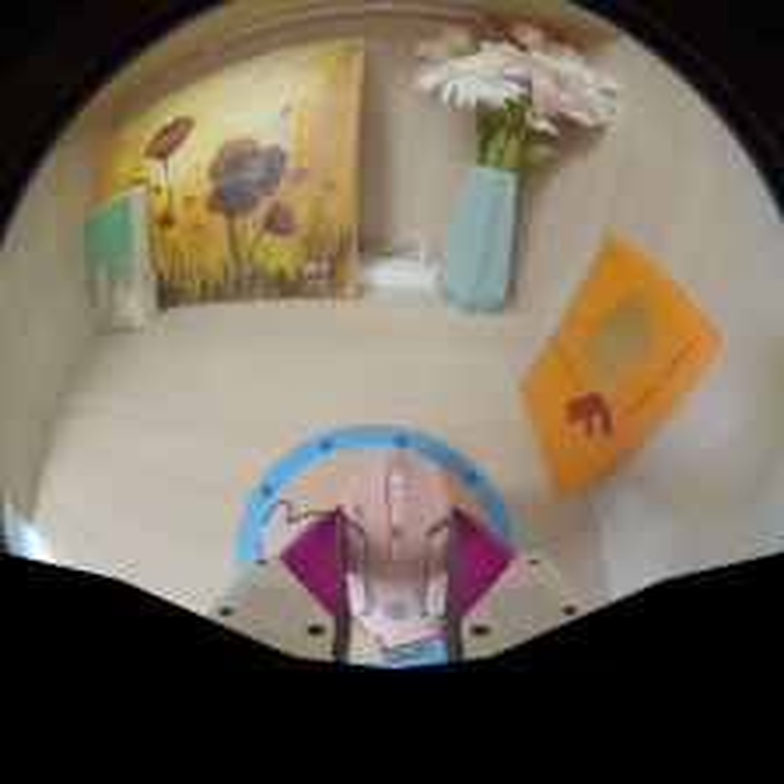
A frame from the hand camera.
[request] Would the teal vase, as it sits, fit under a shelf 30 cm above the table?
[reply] yep
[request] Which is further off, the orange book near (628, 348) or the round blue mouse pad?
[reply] the round blue mouse pad
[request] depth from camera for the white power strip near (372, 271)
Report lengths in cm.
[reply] 41.6 cm
